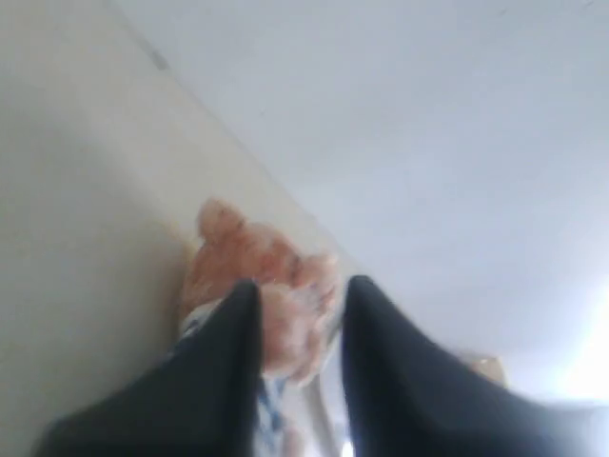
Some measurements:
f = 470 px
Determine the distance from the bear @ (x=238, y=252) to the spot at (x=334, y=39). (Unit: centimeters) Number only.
21.9
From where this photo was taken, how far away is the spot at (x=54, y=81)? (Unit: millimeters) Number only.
308
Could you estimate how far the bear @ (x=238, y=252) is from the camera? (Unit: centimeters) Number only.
28.7
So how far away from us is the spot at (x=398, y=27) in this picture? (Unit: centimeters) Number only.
39.8
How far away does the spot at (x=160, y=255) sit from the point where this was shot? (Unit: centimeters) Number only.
35.8
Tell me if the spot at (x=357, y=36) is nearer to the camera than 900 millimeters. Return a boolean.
True
